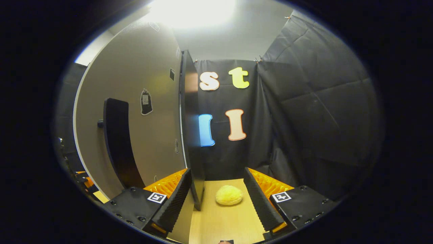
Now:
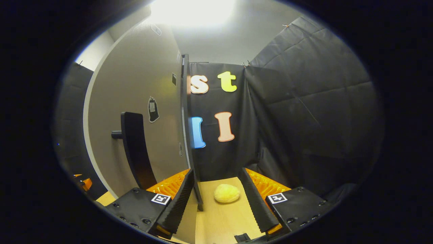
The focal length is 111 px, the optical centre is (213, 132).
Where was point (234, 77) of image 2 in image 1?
[247, 73]
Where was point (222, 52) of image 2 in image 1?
[233, 48]
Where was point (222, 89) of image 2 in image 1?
[234, 86]
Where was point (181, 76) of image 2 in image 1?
[180, 71]
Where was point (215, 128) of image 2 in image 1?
[226, 126]
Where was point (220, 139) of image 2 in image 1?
[230, 137]
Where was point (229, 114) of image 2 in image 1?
[241, 111]
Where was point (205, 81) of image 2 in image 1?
[216, 77]
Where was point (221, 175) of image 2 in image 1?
[230, 175]
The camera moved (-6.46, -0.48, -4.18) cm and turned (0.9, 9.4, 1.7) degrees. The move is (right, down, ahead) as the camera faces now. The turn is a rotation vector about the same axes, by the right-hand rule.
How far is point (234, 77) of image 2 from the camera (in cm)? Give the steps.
Same point in image 1: (247, 73)
Lens distortion: too large to triangulate
Depth: about 99.9 cm
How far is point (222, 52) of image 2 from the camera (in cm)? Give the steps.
Same point in image 1: (233, 48)
Lens distortion: too large to triangulate
Depth: about 96.7 cm
